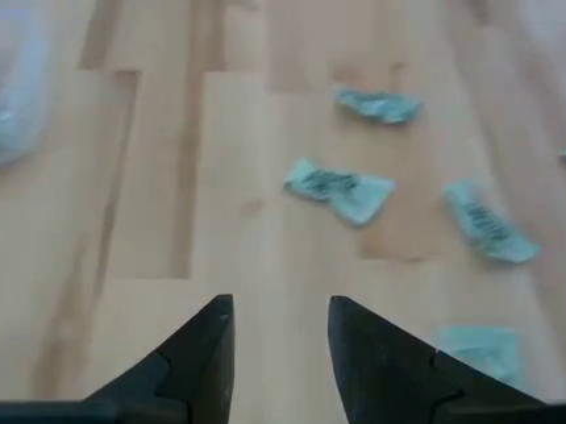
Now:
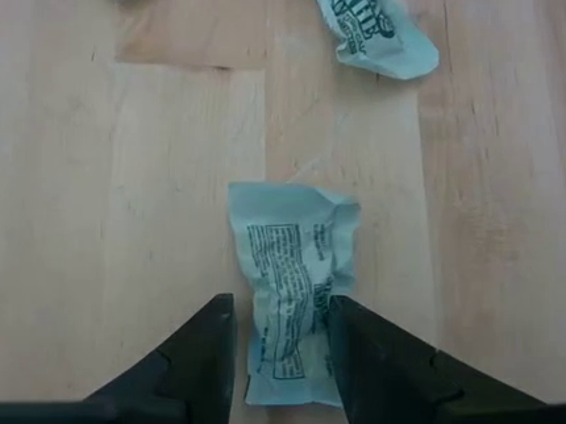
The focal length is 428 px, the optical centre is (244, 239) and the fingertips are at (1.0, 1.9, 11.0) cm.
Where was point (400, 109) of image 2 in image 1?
[519, 279]
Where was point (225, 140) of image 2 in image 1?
[426, 300]
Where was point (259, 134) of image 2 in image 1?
[443, 296]
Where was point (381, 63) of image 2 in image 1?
[503, 254]
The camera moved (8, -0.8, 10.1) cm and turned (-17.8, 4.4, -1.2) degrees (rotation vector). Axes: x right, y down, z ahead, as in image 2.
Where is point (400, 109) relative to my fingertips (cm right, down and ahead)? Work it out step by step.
Same point in image 1: (519, 279)
Lens distortion: small
Without the rotation = (519, 279) rotated by (17.8, -4.4, 1.2) degrees = (479, 151)
Parallax in x = 479 - 400 = 79 px
Pixels from centre = 479 - 244 = 235 px
Depth = (focal length * move right - pixels from centre * move ahead) / parallax = (428 * 8 - 235 * 10.1) / 79 = (3424 - 2373.5) / 79 = 1050.5 / 79 = 13.3 cm
Right of the camera = (x - centre x) * depth / focal length = (400 - 244) * 13.3 / 428 = 4.8 cm
Down from the camera = (y - centre y) * depth / focal length = (109 - 239) * 13.3 / 428 = -4.0 cm
Offset = (right, down, depth) - fingertips = (4.8, -4.0, 13.3) - (1.0, 1.9, 11.0) = (3.8, -5.9, 2.3) cm
Between the fingers? no
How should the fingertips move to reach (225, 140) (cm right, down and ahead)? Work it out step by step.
Same point in image 1: (426, 300)
Lens distortion: small
Without the rotation = (426, 300) rotated by (17.8, -4.4, 1.2) degrees = (389, 169)
Parallax in x = 389 - 225 = 164 px
Pixels from centre = 389 - 244 = 145 px
Depth = (focal length * move right - pixels from centre * move ahead) / parallax = (428 * 8 - 145 * 10.1) / 164 = (3424 - 1464.5) / 164 = 1959.5 / 164 = 11.9 cm
Right of the camera = (x - centre x) * depth / focal length = (225 - 244) * 11.9 / 428 = -0.5 cm
Down from the camera = (y - centre y) * depth / focal length = (140 - 239) * 11.9 / 428 = -2.8 cm
Offset = (right, down, depth) - fingertips = (-0.5, -2.8, 11.9) - (1.0, 1.9, 11.0) = (-1.5, -4.7, 0.9) cm
Between the fingers? no
